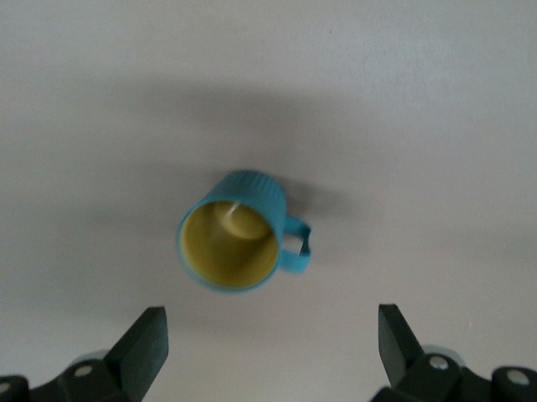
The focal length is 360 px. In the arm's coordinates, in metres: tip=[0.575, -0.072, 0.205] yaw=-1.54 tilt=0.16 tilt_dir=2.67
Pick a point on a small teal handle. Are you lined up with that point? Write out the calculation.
Small teal handle: pixel (293, 263)
Spot straight below the gripper: (300, 186)
Gap right in the picture ≈ -0.001 m
Gap up in the picture ≈ -0.045 m
Picture right, in the arm's axes = (cos(yaw), sin(yaw)) = (cos(-1.54), sin(-1.54)) = (0.031, -1.000)
Picture up, in the arm's axes = (-sin(yaw), cos(yaw)) = (1.000, 0.031)
Move = gap right × picture right + gap up × picture up = -0.001 × (0.031, -1.000) + (-0.045) × (1.000, 0.031) = (-0.045, 0.000) m
Target = tip + move = (0.575, -0.072) + (-0.045, 0.000) = (0.530, -0.072) m
Distance to move = √((-0.045)² + 0.000²) = 0.045 m
Lined up (within 0.02 m)? 0.045 ≥ 0.02, so no
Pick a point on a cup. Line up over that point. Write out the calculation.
Cup: pixel (231, 234)
Spot straight below the gripper: (300, 186)
Gap right in the picture ≈ -0.072 m
Gap up in the picture ≈ -0.051 m
Picture right, in the arm's axes = (cos(yaw), sin(yaw)) = (cos(-1.54), sin(-1.54)) = (0.031, -1.000)
Picture up, in the arm's axes = (-sin(yaw), cos(yaw)) = (1.000, 0.031)
Move = gap right × picture right + gap up × picture up = -0.072 × (0.031, -1.000) + (-0.051) × (1.000, 0.031) = (-0.053, 0.070) m
Target = tip + move = (0.575, -0.072) + (-0.053, 0.070) = (0.522, -0.002) m
Distance to move = √((-0.053)² + 0.070²) = 0.088 m
Lined up to begin with (within 0.02 m)? 0.088 ≥ 0.02, so no
